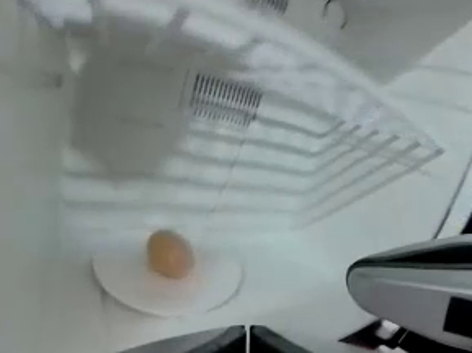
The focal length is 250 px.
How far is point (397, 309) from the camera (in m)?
0.105
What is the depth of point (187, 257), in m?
0.237
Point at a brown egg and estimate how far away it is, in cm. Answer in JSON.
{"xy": [169, 254], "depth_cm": 22.8}
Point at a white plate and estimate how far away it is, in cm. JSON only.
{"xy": [136, 286], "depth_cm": 21.5}
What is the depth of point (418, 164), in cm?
24.9
